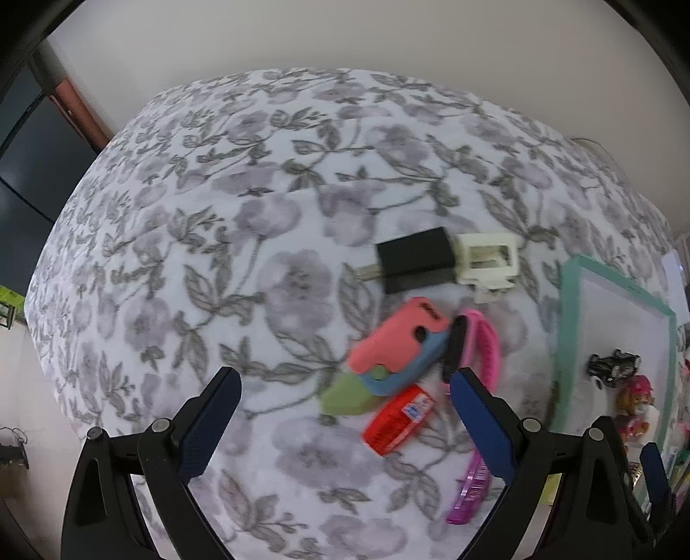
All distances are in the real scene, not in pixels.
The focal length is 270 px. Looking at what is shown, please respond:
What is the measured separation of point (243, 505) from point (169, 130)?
555 mm

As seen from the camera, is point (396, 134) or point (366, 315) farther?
point (396, 134)

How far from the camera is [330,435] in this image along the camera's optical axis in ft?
0.562

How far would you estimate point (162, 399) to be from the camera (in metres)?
0.186

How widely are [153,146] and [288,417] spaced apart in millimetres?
483

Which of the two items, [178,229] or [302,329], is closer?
[302,329]

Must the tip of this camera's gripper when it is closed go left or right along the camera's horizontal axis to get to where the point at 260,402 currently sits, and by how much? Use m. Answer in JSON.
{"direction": "left", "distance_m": 0.063}

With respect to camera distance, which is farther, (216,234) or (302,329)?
(216,234)

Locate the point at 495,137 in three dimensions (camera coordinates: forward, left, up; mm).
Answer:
(246, -189, 197)

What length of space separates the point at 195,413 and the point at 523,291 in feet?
0.782

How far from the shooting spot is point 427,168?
0.235 meters

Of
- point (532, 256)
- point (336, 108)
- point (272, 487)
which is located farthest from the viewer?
point (336, 108)

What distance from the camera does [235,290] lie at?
213 mm

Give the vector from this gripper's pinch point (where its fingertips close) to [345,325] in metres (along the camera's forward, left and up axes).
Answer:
(0.066, -0.001, 0.013)

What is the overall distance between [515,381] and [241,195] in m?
0.300

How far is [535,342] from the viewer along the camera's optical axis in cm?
17.5

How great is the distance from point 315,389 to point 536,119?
49.5 cm

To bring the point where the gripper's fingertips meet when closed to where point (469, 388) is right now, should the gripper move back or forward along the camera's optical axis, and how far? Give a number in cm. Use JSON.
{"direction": "back", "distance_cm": 3.7}

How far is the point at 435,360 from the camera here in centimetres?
18.1

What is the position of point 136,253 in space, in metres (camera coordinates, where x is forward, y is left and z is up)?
(0.242, 0.246, 0.051)

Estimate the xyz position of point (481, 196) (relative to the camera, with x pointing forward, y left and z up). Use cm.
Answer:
(22.0, -13.4, 9.7)

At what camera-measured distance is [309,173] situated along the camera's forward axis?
242 millimetres

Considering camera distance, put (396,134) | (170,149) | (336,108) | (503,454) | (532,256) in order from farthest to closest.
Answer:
1. (170,149)
2. (336,108)
3. (396,134)
4. (532,256)
5. (503,454)

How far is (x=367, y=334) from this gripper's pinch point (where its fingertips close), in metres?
0.065

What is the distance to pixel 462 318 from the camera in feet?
0.526

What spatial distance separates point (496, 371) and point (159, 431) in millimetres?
198

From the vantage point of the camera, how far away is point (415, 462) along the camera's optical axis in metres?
0.159
